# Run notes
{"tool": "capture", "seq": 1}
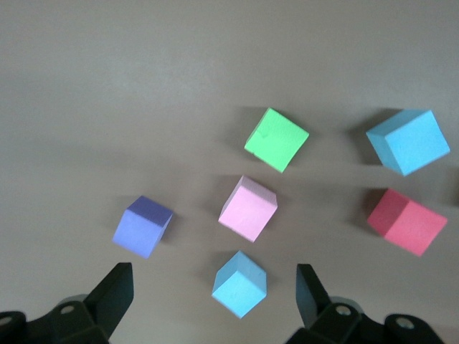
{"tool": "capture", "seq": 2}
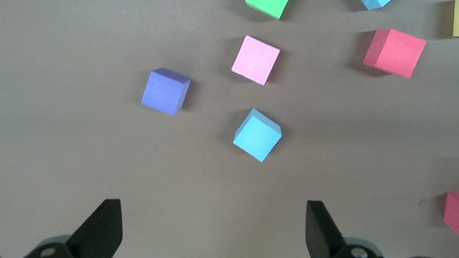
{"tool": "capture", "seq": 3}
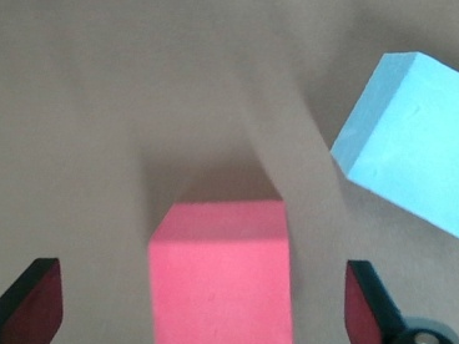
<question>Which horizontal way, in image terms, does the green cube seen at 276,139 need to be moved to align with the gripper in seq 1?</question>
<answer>Left.</answer>
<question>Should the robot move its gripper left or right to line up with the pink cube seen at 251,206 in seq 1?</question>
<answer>Right.</answer>
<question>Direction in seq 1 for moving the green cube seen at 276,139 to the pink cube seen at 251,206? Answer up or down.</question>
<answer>Down.</answer>
